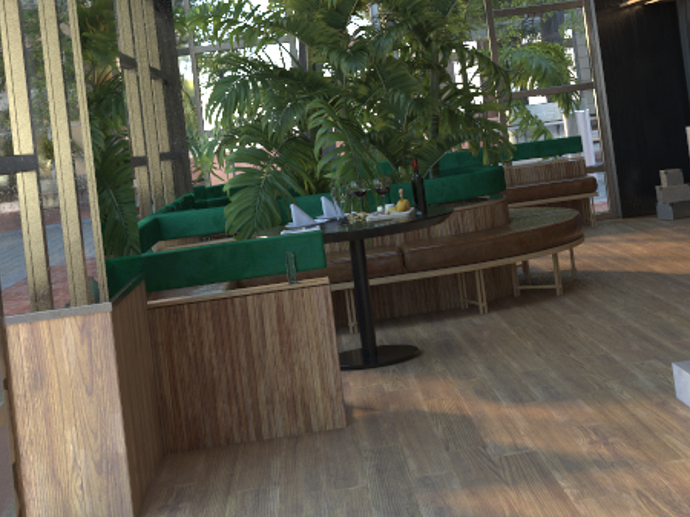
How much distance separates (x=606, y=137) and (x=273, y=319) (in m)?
7.85

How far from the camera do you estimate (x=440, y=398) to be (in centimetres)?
637

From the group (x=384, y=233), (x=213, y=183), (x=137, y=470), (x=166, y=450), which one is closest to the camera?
(x=137, y=470)

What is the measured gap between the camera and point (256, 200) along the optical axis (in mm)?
9293

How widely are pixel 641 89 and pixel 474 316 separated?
529 cm

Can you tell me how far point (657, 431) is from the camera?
526cm

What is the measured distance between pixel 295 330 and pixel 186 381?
1.66ft

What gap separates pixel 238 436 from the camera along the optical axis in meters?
6.05

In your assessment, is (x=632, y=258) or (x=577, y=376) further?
(x=632, y=258)

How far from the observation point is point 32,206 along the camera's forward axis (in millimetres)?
4925

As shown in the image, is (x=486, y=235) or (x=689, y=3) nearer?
(x=486, y=235)

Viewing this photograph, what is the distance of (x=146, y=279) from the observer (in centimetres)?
600

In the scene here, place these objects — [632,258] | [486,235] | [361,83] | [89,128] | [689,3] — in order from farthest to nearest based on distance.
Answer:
[689,3]
[632,258]
[361,83]
[486,235]
[89,128]

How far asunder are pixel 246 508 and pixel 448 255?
3.63 metres

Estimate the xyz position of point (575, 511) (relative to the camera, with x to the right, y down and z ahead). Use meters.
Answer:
(0.73, 0.79, 4.46)

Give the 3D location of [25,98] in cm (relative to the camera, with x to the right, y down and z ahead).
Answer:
(-114, -57, 488)

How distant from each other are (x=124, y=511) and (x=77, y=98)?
4.79ft

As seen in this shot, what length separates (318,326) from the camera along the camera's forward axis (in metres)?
6.01

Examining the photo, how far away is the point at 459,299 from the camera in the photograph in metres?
8.88

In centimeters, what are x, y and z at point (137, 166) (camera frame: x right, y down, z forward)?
(-134, -60, 890)

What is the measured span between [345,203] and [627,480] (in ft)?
9.40

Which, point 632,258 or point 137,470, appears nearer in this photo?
point 137,470

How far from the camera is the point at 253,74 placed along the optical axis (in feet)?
29.9
